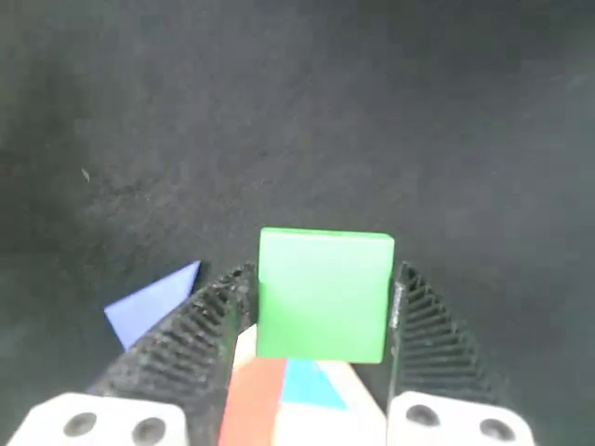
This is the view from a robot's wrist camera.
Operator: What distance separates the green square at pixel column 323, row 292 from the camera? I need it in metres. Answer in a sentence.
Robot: Relative to the camera, the green square at pixel column 323, row 292 sits at a depth of 0.126 metres.
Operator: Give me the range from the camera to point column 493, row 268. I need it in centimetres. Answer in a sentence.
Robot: Along the camera's viewing axis, point column 493, row 268 is 21.3 centimetres out.
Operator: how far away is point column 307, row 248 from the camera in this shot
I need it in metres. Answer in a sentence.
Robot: The distance from the camera to point column 307, row 248 is 0.124 metres.
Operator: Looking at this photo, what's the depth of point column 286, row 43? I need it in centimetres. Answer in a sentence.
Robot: The depth of point column 286, row 43 is 20.7 centimetres.
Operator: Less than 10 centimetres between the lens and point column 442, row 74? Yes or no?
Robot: No.
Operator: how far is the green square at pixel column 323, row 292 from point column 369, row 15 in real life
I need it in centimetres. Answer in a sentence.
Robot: The real-world distance between point column 369, row 15 and the green square at pixel column 323, row 292 is approximately 15.0 centimetres.
